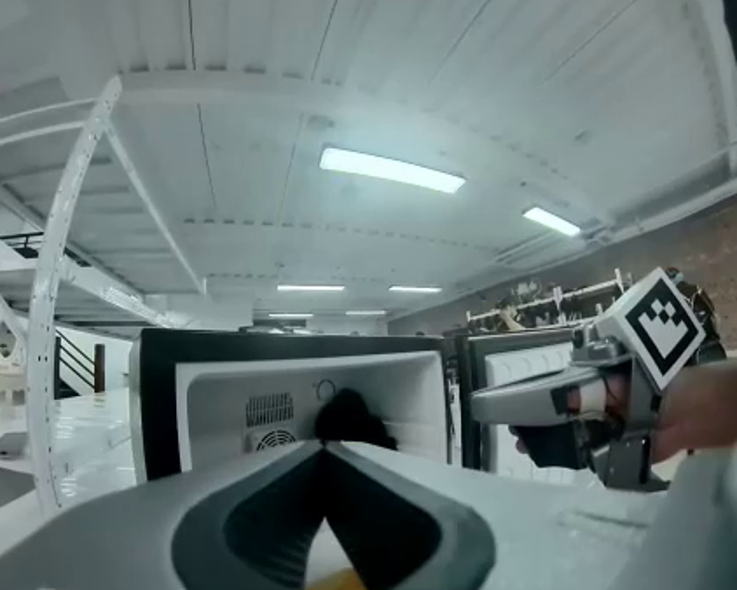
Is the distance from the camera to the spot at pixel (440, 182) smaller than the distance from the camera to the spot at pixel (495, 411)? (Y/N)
N

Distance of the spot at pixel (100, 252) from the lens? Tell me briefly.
Somewhere near 1.04m.

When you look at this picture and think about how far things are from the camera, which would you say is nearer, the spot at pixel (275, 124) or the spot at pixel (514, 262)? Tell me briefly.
Closer: the spot at pixel (275, 124)

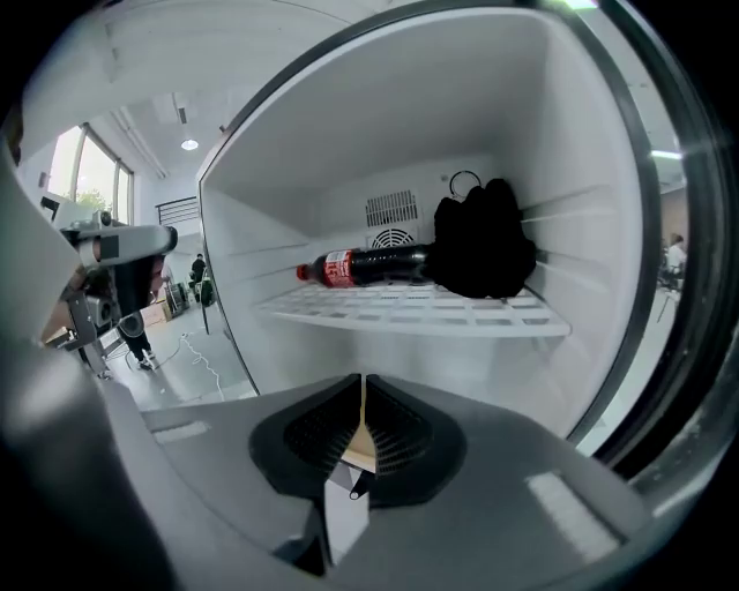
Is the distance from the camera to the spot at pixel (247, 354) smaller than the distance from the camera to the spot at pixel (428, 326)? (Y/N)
N

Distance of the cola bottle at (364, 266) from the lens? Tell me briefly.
Somewhere near 0.24m.

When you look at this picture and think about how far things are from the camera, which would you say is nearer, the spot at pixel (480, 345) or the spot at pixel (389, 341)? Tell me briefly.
Closer: the spot at pixel (480, 345)

